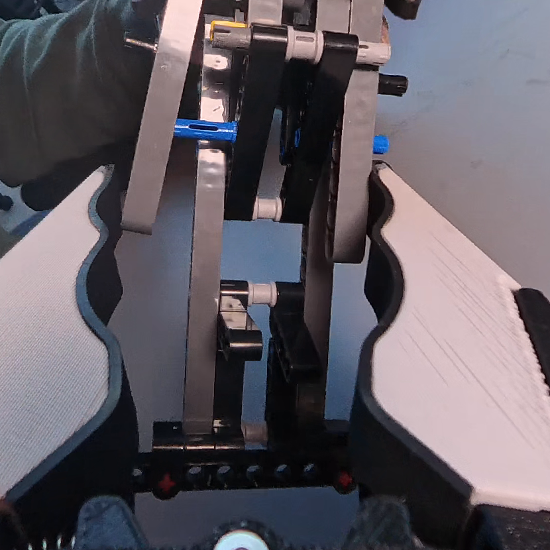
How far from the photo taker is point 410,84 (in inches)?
10.54

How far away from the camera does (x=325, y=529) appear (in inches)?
6.83

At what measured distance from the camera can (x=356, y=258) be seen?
125 mm

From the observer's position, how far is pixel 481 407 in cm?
7.5

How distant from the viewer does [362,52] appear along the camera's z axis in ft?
0.378

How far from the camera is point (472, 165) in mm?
218

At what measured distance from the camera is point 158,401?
0.792 ft

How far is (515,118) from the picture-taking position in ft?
0.719

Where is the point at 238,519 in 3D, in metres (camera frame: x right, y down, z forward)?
(-0.013, 0.082, 0.190)

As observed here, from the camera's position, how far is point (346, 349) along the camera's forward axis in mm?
204
